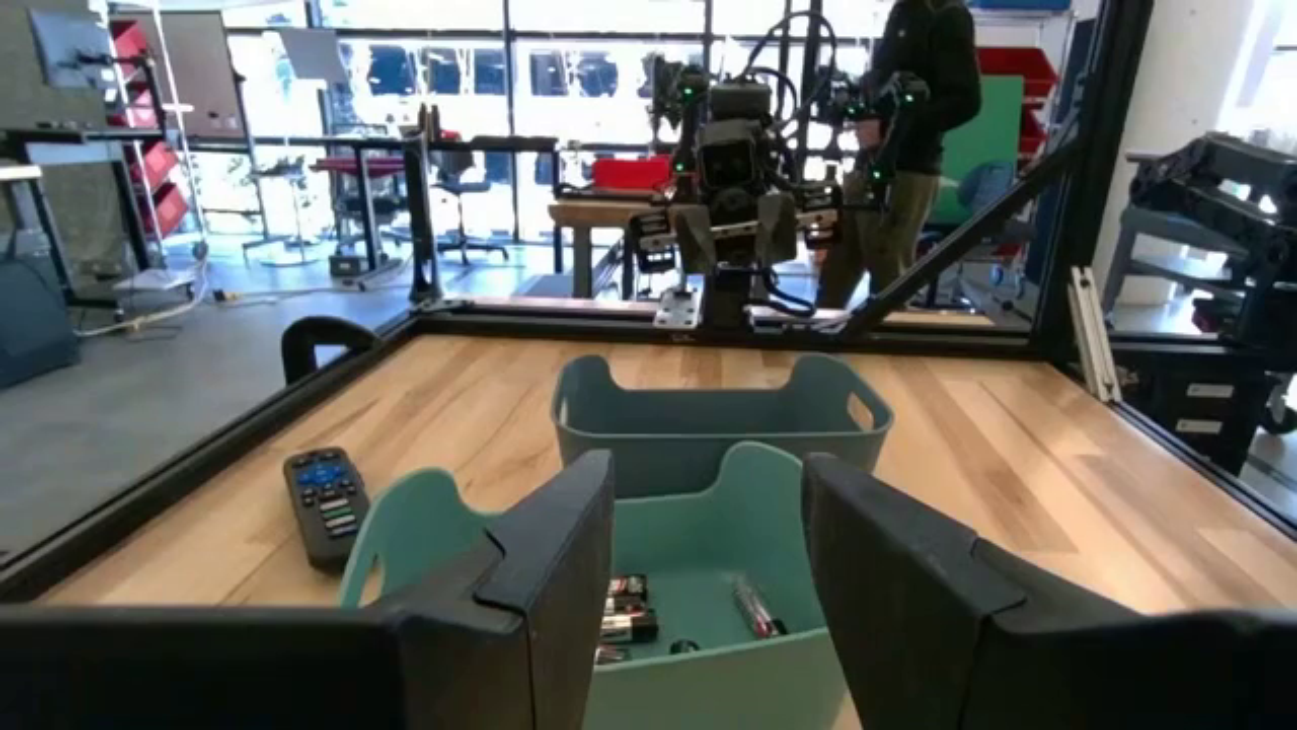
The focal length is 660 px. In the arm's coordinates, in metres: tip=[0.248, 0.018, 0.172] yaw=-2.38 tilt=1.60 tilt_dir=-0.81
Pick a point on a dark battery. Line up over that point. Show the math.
Dark battery: pixel (629, 627)
Going straight down, the gripper lands: below the picture
Offset right in the picture ≈ -0.024 m
Offset up in the picture ≈ 0.176 m
Picture right, in the arm's axes = (cos(yaw), sin(yaw)) = (cos(-2.38), sin(-2.38)) = (-0.724, -0.690)
Picture up, in the arm's axes = (-sin(yaw), cos(yaw)) = (0.690, -0.724)
Move = offset right * picture right + offset up * picture up = -0.024 * (-0.724, -0.690) + 0.176 * (0.690, -0.724) = (0.139, -0.111) m
Target = tip + move = (0.248, 0.018) + (0.139, -0.111) = (0.387, -0.093) m
Length of the move = sqrt(0.139^2 + (-0.111)^2) = 0.178 m
Lined up already (within 0.02 m)? 0.178 >= 0.02, so no
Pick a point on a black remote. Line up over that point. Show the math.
Black remote: pixel (327, 487)
Going straight down, the gripper lands: below the picture
Offset right in the picture ≈ -0.221 m
Offset up in the picture ≈ 0.276 m
Picture right, in the arm's axes = (cos(yaw), sin(yaw)) = (cos(-2.38), sin(-2.38)) = (-0.724, -0.690)
Picture up, in the arm's axes = (-sin(yaw), cos(yaw)) = (0.690, -0.724)
Move = offset right * picture right + offset up * picture up = -0.221 * (-0.724, -0.690) + 0.276 * (0.690, -0.724) = (0.350, -0.047) m
Target = tip + move = (0.248, 0.018) + (0.350, -0.047) = (0.598, -0.029) m
Length of the move = sqrt(0.350^2 + (-0.047)^2) = 0.353 m
Lined up already (within 0.02 m)? 0.353 >= 0.02, so no
